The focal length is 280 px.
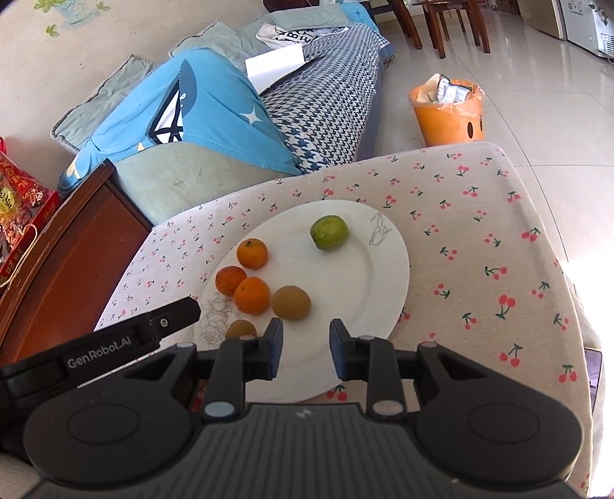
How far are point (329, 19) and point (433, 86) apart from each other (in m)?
1.111

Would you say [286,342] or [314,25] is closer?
[286,342]

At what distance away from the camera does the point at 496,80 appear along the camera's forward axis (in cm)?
97.1

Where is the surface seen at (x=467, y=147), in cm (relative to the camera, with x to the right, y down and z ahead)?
(18.7, -12.6, 26.7)

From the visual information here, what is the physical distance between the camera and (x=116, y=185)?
460mm

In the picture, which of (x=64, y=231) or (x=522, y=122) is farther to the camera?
(x=522, y=122)

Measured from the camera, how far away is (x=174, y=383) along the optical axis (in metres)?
0.064

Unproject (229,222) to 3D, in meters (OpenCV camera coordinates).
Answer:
(-0.102, -0.050, 0.387)

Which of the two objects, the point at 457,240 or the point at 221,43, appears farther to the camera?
the point at 221,43

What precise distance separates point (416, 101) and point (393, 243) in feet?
1.804

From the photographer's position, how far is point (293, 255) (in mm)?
277

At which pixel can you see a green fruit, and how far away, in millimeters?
(329,233), 241 millimeters

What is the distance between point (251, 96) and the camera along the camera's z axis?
1.054 ft

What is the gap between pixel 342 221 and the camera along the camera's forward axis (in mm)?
244

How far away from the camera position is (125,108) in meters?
0.320

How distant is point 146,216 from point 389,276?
50.0 centimetres

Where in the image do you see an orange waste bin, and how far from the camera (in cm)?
(447, 115), 53.2 cm

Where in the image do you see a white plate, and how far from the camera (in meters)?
(345, 292), 0.221 meters

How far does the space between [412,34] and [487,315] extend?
248.6 centimetres

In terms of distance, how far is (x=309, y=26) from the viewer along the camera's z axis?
1.227m
